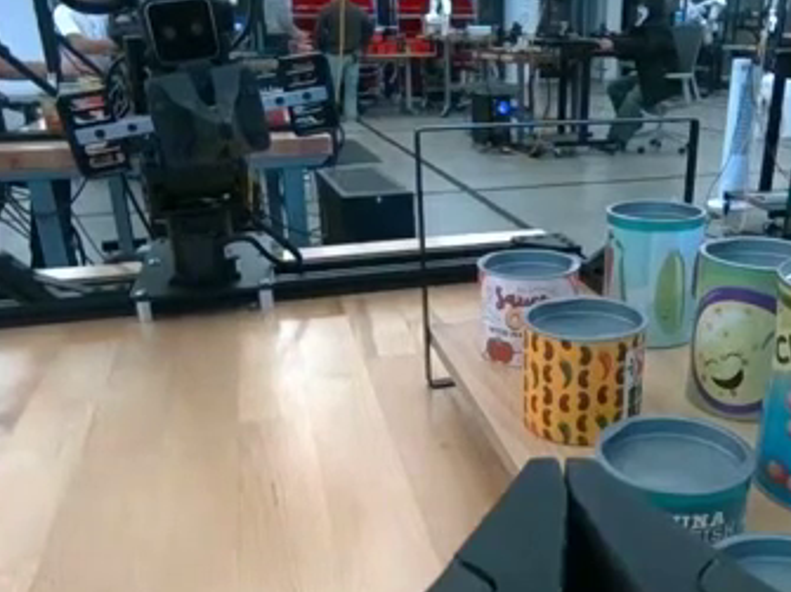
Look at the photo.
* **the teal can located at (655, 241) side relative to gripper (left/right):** right
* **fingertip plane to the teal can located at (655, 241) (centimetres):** 38
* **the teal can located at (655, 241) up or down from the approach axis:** down
